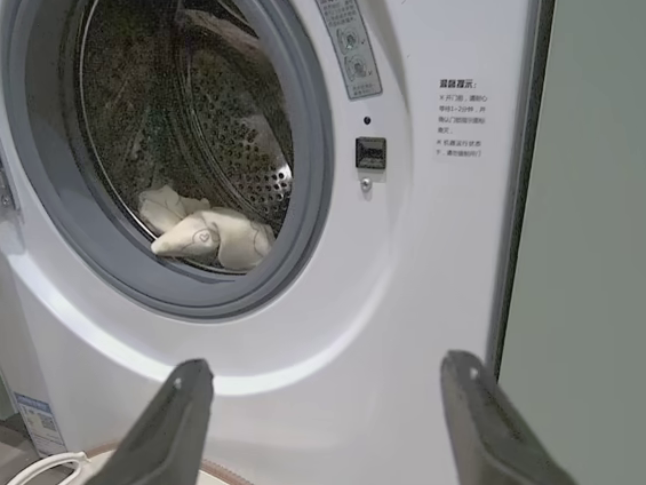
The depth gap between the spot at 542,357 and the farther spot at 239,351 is 141 millimeters.
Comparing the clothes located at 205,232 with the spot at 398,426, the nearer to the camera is the spot at 398,426.
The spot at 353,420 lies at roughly 478 millimeters from the camera.
